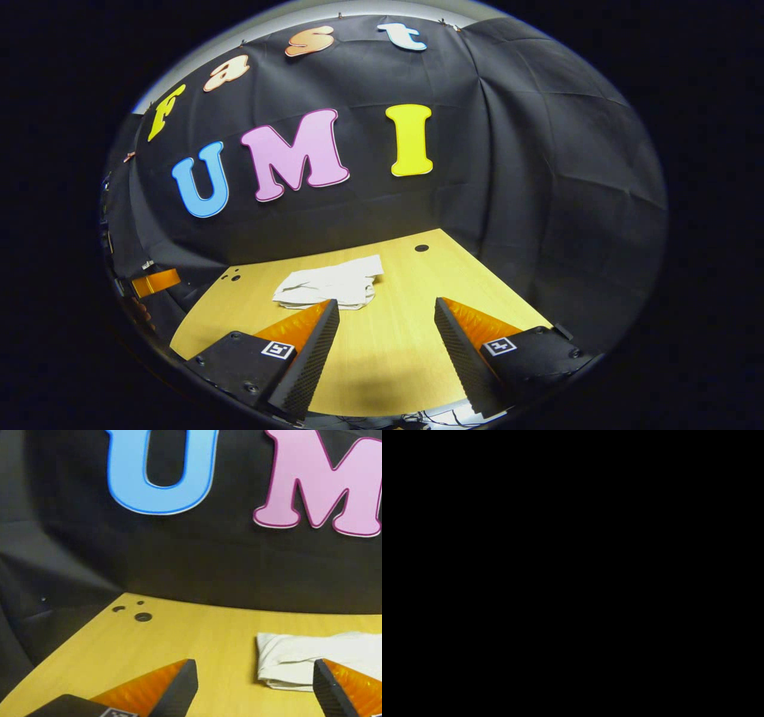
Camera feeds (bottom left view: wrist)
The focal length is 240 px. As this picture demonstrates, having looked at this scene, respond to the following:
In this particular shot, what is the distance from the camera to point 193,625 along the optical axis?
699 millimetres

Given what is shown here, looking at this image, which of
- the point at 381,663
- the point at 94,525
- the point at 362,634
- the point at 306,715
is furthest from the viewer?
the point at 94,525

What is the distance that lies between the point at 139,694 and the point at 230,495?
1.734ft

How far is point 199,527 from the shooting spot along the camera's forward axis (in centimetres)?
60.9

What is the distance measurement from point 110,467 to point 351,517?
2.122 ft

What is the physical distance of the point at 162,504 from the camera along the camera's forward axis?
0.586 metres

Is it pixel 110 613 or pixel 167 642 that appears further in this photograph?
pixel 110 613

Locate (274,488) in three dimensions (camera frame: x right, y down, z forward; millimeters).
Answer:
(186, -226, 501)

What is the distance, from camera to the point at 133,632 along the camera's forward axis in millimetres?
658

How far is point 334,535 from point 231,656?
43.2 cm

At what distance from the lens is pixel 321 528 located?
20.37 inches

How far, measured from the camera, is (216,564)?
66.8cm

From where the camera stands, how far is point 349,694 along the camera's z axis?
3.48 inches

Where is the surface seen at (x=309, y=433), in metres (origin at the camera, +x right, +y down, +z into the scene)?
(0.250, -0.370, 0.415)

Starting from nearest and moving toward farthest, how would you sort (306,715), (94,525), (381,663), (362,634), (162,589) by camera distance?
(306,715) → (381,663) → (362,634) → (94,525) → (162,589)

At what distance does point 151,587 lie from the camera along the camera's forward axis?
0.806 metres

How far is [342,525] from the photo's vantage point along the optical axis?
0.494m

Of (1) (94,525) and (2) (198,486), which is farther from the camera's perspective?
(1) (94,525)

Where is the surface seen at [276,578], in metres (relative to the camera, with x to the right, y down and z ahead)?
(0.238, 0.020, 0.643)

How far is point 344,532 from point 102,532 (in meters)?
0.682

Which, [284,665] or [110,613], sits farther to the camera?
[110,613]

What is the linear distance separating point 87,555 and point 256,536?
55.4 cm

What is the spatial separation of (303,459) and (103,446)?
529 mm
